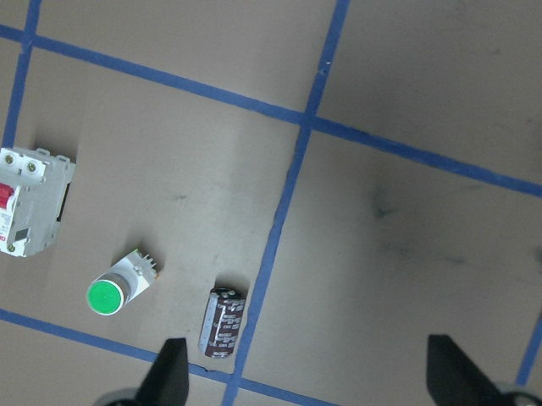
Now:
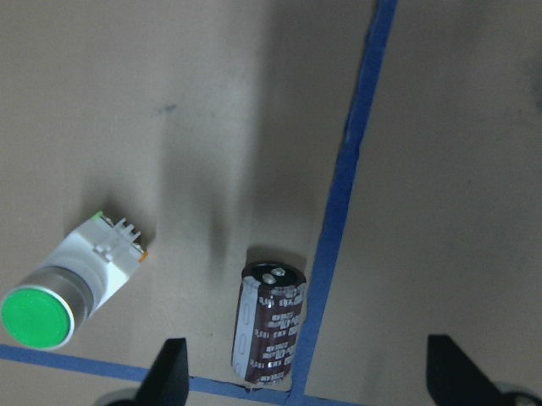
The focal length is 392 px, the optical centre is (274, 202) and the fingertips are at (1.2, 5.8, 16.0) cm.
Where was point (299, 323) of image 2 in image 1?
[240, 325]
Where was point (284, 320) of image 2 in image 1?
[230, 319]
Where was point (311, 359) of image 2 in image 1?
[247, 353]
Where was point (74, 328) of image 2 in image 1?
[122, 304]
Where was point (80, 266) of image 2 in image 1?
[126, 275]
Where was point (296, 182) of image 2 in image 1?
[246, 243]
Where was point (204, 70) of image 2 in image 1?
[203, 180]
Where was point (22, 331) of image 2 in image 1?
[96, 302]
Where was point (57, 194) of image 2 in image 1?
[112, 237]
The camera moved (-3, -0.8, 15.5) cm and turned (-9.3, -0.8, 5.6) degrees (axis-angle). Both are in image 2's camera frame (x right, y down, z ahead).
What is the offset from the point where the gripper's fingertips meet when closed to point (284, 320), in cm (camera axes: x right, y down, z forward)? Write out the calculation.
Same point in image 1: (230, 319)
Lens distortion: small
With the camera's turn undone = (230, 319) rotated by (9.3, 0.8, -5.6) degrees = (245, 256)
Parallax in y = 256 - 320 = -64 px
Pixels from centre = 256 - 202 = 54 px
Depth = (focal length × move down - pixels from centre × move ahead) / parallax = (392 × (-0.8) - 54 × 15.5) / (-64) = (-313.6 - 837) / (-64) = -1150.6 / (-64) = 18.0 cm
Right of the camera = (x - centre x) × depth / focal length = (284 - 274) × 18.0 / 392 = 0.5 cm
Down from the camera = (y - centre y) × depth / focal length = (320 - 202) × 18.0 / 392 = 5.4 cm
From the fingertips = (right, down, depth) - fingertips = (0.5, 5.4, 18.0) - (1.2, 5.8, 16.0) = (-0.7, -0.4, 2.0) cm
Between the fingers? no
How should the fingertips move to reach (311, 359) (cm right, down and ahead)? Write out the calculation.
Same point in image 1: (247, 353)
Lens distortion: small
With the camera's turn undone = (247, 353) rotated by (9.3, 0.8, -5.6) degrees = (265, 285)
Parallax in y = 285 - 359 = -74 px
Pixels from centre = 285 - 202 = 83 px
Depth = (focal length × move down - pixels from centre × move ahead) / parallax = (392 × (-0.8) - 83 × 15.5) / (-74) = (-313.6 - 1286.5) / (-74) = -1600.1 / (-74) = 21.6 cm
Right of the camera = (x - centre x) × depth / focal length = (311 - 274) × 21.6 / 392 = 2.0 cm
Down from the camera = (y - centre y) × depth / focal length = (359 - 202) × 21.6 / 392 = 8.7 cm
From the fingertips = (right, down, depth) - fingertips = (2.0, 8.7, 21.6) - (1.2, 5.8, 16.0) = (0.8, 2.9, 5.6) cm
Between the fingers? no
